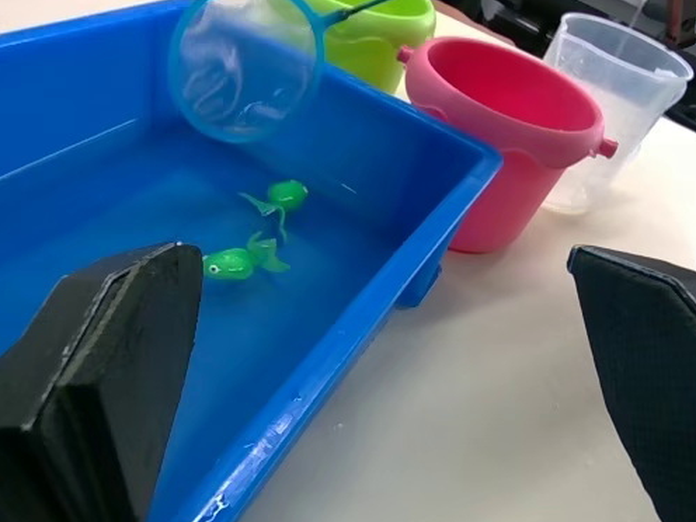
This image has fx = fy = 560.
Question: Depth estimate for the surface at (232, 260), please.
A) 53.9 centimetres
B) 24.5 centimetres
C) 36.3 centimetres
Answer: B

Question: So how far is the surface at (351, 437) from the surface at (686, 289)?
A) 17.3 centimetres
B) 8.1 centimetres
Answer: A

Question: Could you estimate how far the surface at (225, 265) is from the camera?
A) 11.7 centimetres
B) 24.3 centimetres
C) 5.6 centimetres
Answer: B

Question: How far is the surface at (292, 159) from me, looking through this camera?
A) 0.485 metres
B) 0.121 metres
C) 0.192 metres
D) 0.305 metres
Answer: D

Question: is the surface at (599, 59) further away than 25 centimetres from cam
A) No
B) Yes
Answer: B

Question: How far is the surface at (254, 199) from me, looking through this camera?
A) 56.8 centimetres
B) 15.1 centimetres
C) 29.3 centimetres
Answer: C

